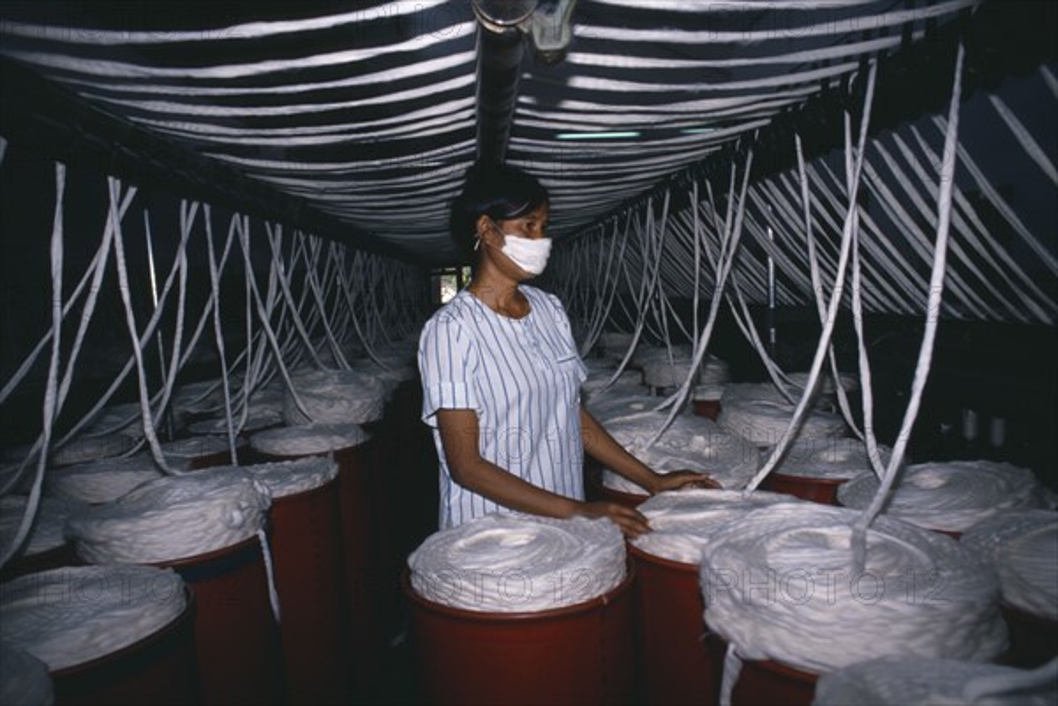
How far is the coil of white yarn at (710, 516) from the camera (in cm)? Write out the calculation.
Endpoints: (643, 502), (793, 501)
True size ≈ 36.2 cm
Size in the image = √((793 − 643)² + (502 − 501)²) = 150 px
Focal length ≈ 600 px
Depth = focal length × true size ÷ size in the image = 600 × 36.2 ÷ 150 = 144.8 cm
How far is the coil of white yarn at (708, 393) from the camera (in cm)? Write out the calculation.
Endpoints: (692, 393), (723, 392)
True size ≈ 17.3 cm
Size in the image = √((723 − 692)² + (393 − 392)²) = 31 px
Depth = focal length × true size ÷ size in the image = 600 × 17.3 ÷ 31 = 334.8 cm
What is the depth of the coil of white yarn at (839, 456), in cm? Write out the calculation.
Endpoints: (782, 459), (888, 459)
True size ≈ 34.8 cm
Size in the image = 888 − 782 = 106 px
Depth = focal length × true size ÷ size in the image = 600 × 34.8 ÷ 106 = 197.0 cm
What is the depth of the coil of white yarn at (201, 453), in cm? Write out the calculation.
Endpoints: (163, 454), (232, 448)
True size ≈ 30.2 cm
Size in the image = √((232 − 163)² + (454 − 448)²) = 69 px
Depth = focal length × true size ÷ size in the image = 600 × 30.2 ÷ 69 = 262.6 cm
